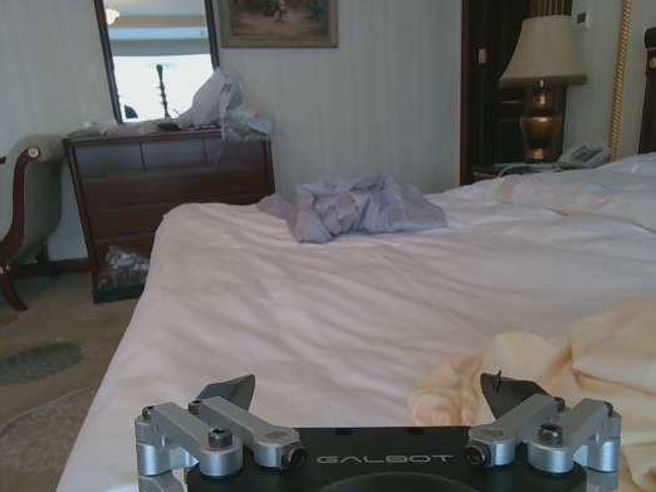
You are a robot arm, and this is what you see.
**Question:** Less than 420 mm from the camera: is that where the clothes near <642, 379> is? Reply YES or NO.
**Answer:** YES

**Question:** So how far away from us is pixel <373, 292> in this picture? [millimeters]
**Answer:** 747 mm

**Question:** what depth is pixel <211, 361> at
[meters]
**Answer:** 0.558 m

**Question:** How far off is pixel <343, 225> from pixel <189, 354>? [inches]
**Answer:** 25.0 in

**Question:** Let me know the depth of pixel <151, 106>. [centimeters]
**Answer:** 326.8 cm

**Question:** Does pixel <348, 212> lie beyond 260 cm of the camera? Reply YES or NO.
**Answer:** NO

